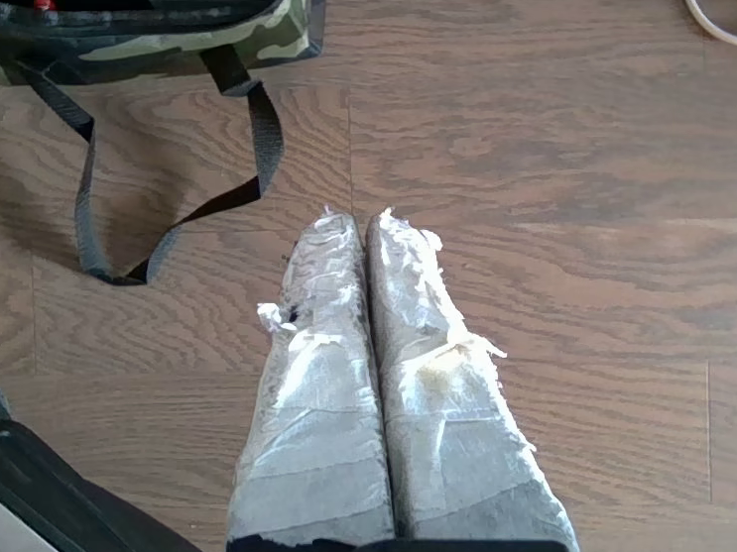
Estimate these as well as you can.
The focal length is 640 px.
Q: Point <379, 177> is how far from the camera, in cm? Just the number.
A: 58.8
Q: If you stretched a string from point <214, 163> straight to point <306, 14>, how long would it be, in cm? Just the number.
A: 16.5
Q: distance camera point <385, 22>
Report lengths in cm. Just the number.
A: 58.8
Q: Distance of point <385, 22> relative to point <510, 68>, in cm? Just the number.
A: 12.2
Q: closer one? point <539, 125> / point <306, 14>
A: point <306, 14>
